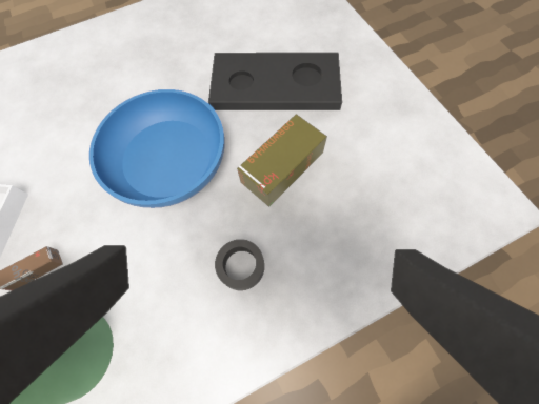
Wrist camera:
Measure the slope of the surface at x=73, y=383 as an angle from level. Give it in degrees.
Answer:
About 90 degrees.
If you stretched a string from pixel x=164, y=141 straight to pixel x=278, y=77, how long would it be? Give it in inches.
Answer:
About 6 inches.
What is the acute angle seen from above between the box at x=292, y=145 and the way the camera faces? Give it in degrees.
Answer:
About 47 degrees.
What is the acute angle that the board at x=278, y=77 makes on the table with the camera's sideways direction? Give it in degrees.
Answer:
About 2 degrees.
